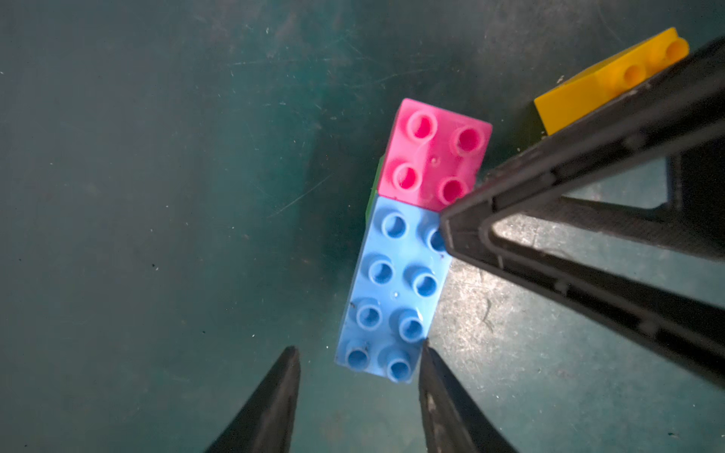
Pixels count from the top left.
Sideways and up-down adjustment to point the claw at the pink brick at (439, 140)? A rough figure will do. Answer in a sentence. The planar move that aligns the end effector with the pink brick at (439, 140) is 3 cm to the right and 7 cm up.
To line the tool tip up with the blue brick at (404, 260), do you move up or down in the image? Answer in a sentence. In the camera picture, the jaws need to travel toward the blue brick at (404, 260) by going up.
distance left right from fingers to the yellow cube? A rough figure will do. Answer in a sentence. Lining my fingers up with the yellow cube takes a sideways move of 10 cm to the right.
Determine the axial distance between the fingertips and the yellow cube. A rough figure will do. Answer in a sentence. Along the gripper's pointing direction, the yellow cube lies ahead of the fingertips by 5 cm.
